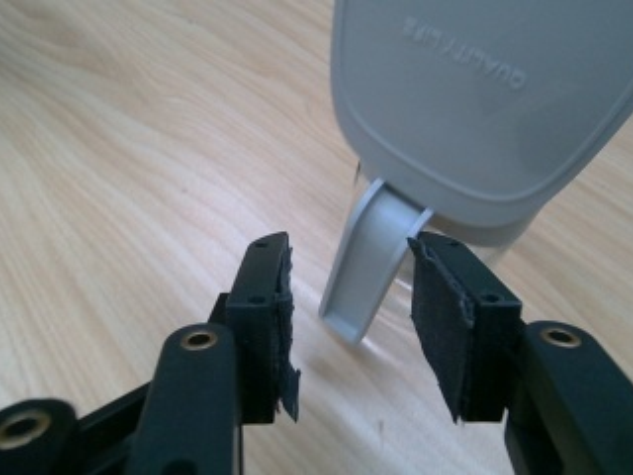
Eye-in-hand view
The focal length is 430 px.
Which has the lower depth value, point column 410, row 388 or point column 177, row 95? Point column 410, row 388
Please tell me the depth of point column 171, row 149 as seen from the camera. A rough figure will do. About 11 inches
Along the viewing direction, how far away is point column 511, row 60? A rough figure will do. About 4 inches
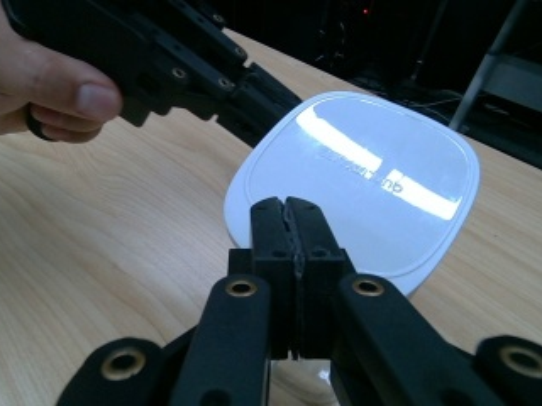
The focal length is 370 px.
Which has the lower depth value, point column 500, row 351 or point column 532, row 230? Point column 500, row 351
Please tell me the depth of point column 536, row 219 as seen from the camera. A rough figure will do. About 13 inches
Along the viewing direction, how far away is point column 151, row 247? A rough figure will do. About 10 inches
